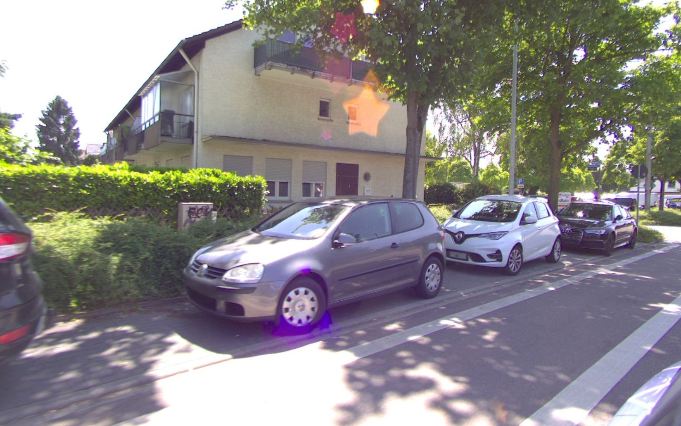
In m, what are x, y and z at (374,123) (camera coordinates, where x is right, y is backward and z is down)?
(1.61, -19.83, -4.17)

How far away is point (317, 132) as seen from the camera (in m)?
18.0

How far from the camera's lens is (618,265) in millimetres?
10328

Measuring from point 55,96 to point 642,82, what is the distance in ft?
294

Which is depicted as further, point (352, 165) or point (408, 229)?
point (352, 165)

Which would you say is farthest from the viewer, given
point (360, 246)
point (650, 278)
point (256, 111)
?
point (256, 111)

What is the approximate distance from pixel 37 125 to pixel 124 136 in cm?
6749

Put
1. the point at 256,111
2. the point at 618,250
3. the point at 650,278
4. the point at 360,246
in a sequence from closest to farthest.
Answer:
the point at 360,246 < the point at 650,278 < the point at 618,250 < the point at 256,111

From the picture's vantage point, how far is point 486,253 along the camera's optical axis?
8280mm

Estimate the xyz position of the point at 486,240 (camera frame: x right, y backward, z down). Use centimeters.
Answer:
(285, -829, 52)

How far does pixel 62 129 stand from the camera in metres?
75.3

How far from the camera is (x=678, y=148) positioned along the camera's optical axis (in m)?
31.5

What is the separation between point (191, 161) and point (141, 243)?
10655mm

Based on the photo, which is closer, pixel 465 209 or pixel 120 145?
pixel 465 209

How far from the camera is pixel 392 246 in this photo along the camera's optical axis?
5583mm

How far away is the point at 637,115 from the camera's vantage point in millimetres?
17298

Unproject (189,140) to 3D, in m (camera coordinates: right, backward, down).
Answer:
(-5.92, -15.61, -2.74)

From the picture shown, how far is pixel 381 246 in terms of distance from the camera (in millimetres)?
5387

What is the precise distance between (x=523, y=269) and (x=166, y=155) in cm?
1677

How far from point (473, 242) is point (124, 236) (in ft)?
20.8

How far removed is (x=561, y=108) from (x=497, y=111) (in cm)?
352

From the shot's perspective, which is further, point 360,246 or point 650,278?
point 650,278

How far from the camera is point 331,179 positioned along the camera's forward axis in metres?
18.6
